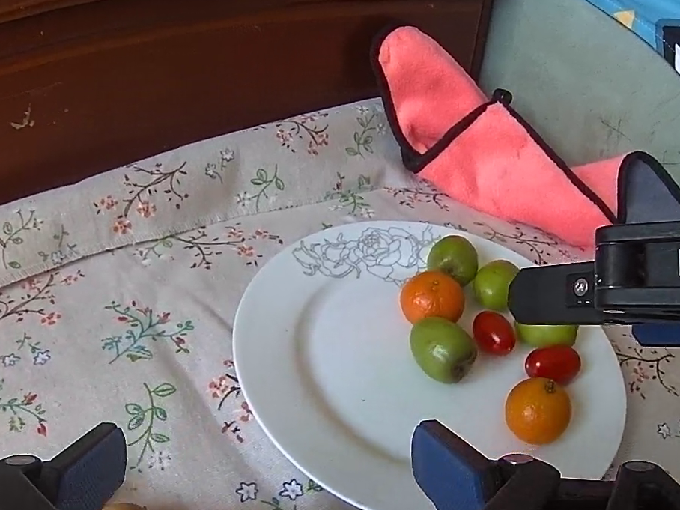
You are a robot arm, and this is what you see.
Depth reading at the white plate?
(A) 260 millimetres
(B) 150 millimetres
A
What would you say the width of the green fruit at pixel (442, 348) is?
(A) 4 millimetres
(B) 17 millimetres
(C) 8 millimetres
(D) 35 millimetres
D
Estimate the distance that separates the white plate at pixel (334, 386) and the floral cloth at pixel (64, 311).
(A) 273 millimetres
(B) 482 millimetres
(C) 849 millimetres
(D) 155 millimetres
D
